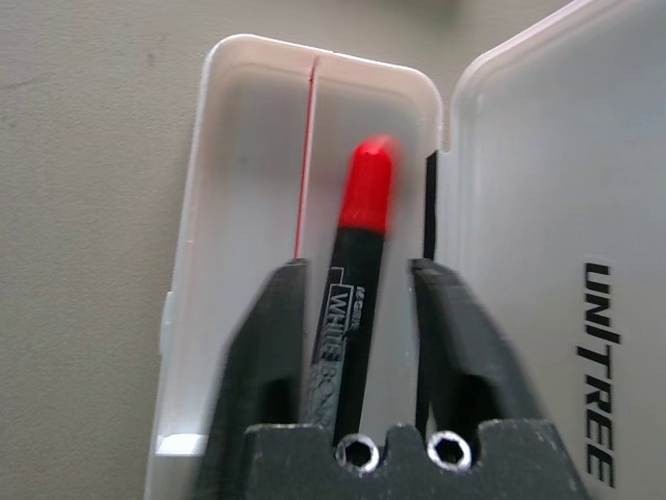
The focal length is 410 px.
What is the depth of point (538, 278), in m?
0.114
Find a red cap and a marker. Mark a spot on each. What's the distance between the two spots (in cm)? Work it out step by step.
Red cap: at (364, 208), depth ≈ 13.7 cm
Marker: at (338, 365), depth ≈ 12.7 cm
Gap in the image plane ≈ 5.0 cm
Depth gap = 13.7 - 12.7 = 1.0 cm
Straight-line distance = √(gap in the image plane² + depth gap²) = √(5.0² + 1.0²) = 5.1 cm
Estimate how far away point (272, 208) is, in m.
0.147
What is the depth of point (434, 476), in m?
0.055
